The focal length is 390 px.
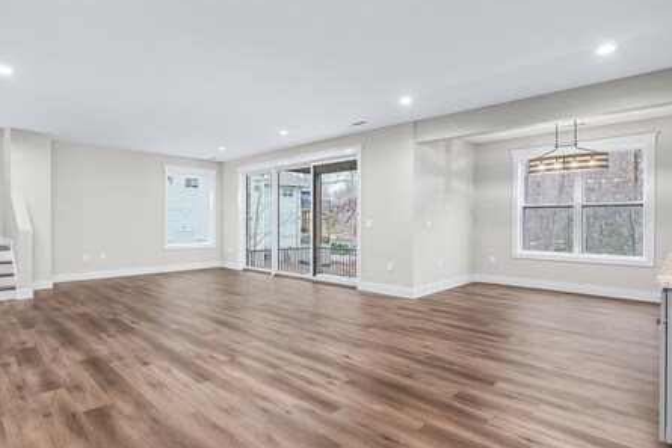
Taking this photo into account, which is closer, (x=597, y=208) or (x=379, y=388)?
(x=379, y=388)

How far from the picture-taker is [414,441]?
2.14 metres

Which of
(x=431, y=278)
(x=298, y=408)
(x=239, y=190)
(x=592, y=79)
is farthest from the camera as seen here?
(x=239, y=190)

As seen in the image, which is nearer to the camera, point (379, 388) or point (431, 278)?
point (379, 388)

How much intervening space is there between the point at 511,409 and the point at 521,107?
360 centimetres

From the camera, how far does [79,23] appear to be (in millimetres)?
2778

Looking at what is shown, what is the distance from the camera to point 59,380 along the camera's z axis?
2772 mm

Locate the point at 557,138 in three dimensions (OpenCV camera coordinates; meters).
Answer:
(3.55, -1.40, 6.57)

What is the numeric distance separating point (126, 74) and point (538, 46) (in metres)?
3.80

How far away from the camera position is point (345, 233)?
7.41 meters

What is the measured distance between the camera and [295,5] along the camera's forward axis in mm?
2655

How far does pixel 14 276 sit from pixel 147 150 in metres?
3.33

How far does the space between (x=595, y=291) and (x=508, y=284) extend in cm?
129

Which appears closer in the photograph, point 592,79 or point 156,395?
point 156,395

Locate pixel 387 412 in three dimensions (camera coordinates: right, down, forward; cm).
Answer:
(30, 115, 245)

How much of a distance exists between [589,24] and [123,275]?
322 inches

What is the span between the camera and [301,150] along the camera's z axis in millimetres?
7578

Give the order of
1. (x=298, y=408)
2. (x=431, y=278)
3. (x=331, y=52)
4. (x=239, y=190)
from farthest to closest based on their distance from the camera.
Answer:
(x=239, y=190)
(x=431, y=278)
(x=331, y=52)
(x=298, y=408)

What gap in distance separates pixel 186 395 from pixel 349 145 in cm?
498

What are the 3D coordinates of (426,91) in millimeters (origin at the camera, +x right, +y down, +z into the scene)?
(1010, -1512, 4517)

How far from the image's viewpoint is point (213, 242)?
9.36 metres

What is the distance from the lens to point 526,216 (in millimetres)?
7066

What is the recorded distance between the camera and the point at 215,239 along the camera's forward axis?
9.39 m
